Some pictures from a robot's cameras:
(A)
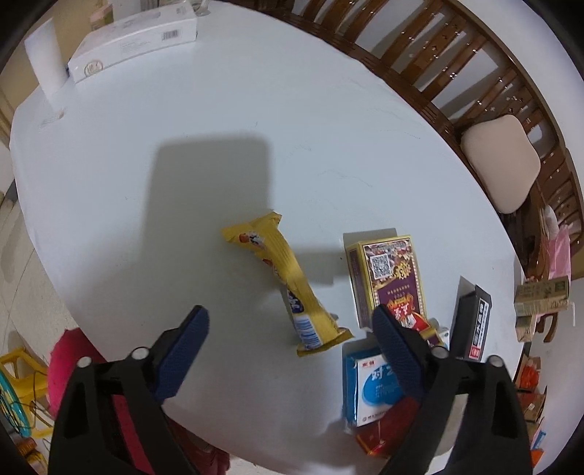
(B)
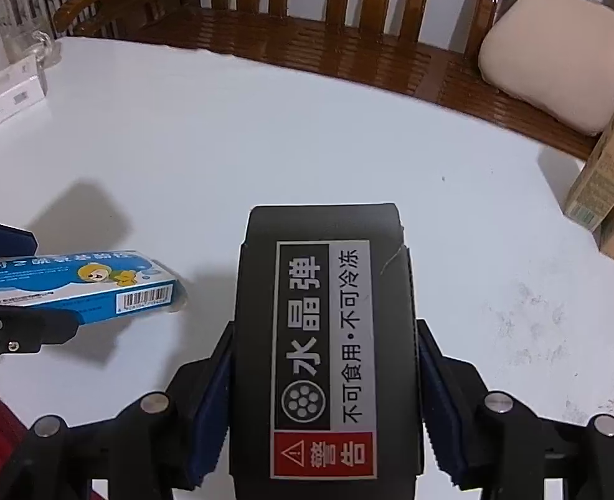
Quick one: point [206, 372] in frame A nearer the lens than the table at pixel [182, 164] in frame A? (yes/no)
yes

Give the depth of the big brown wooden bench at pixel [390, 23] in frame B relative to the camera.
approx. 107.2 centimeters

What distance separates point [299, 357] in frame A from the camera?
approx. 14.9 centimeters

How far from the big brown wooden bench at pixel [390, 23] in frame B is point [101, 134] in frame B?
approx. 105.0 centimeters

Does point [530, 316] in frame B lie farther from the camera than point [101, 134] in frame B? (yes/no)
no

